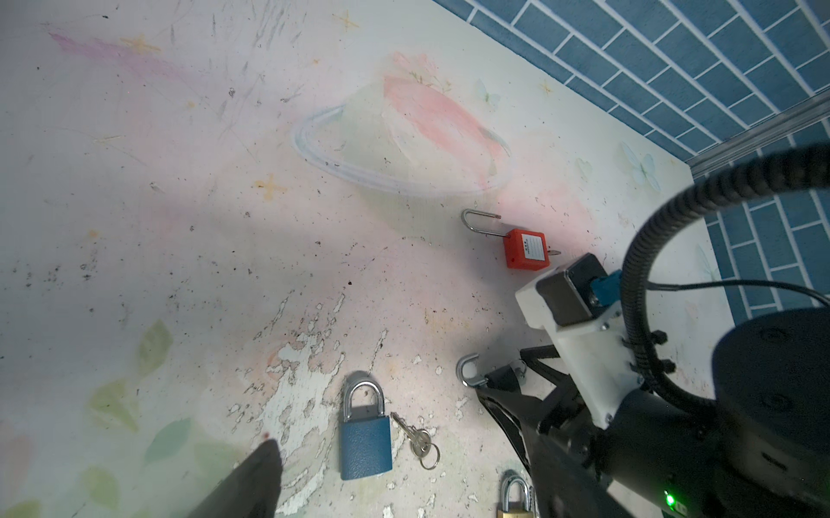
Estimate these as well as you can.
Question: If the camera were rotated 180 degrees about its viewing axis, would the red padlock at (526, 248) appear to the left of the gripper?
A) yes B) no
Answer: A)

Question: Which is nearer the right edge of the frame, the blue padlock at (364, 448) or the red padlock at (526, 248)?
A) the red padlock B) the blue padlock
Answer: A)

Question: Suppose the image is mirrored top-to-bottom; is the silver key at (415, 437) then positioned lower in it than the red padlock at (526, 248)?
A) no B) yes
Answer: A)

